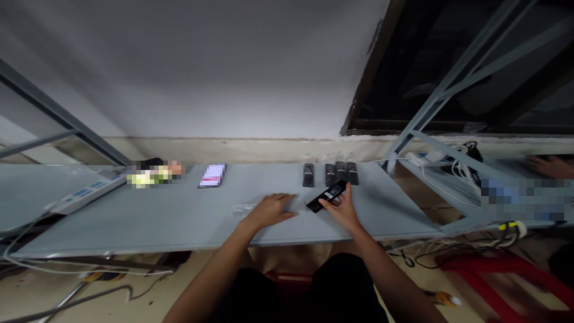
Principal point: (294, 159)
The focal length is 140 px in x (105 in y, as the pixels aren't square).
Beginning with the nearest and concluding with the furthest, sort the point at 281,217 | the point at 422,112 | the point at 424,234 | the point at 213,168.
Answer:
the point at 281,217
the point at 424,234
the point at 422,112
the point at 213,168

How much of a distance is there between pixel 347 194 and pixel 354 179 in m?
0.175

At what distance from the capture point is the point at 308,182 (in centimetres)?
54.6

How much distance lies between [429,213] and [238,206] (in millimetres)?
1933

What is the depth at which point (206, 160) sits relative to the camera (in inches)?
26.14

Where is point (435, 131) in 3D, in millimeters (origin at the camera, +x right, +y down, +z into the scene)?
(658, -175, 671)

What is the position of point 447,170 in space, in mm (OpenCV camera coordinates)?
(634, 58, 597)

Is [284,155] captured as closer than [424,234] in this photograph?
No

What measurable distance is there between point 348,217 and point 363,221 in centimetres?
9.5

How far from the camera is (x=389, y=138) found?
672 mm

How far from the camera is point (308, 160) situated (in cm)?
66.9

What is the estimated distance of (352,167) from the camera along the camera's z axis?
0.645m

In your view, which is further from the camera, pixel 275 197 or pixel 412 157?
pixel 412 157

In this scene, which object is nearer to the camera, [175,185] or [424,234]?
[424,234]

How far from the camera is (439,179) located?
0.543 m

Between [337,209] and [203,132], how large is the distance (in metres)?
0.670

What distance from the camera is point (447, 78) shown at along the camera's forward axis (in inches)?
15.57

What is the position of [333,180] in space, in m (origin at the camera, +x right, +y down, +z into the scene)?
(0.152, 0.108, 0.561)

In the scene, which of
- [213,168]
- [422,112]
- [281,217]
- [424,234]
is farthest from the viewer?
[213,168]

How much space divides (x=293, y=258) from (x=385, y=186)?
2.800 ft

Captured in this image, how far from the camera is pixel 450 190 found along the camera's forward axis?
48.5 centimetres

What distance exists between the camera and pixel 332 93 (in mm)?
512

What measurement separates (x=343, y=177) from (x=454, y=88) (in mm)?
477
